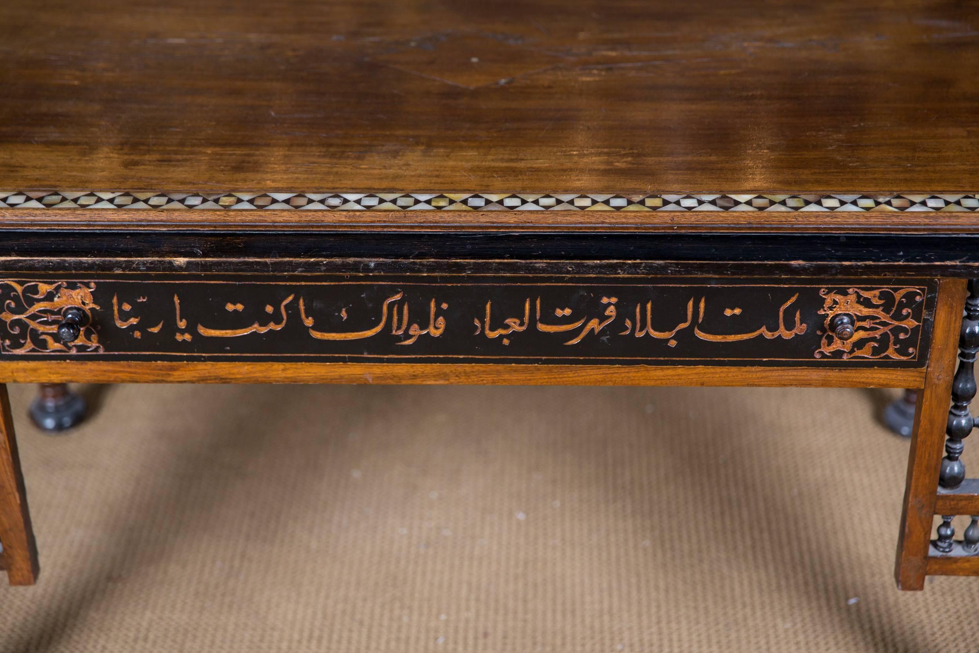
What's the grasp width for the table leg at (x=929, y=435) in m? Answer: 0.04
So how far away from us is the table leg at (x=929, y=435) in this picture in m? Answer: 1.85
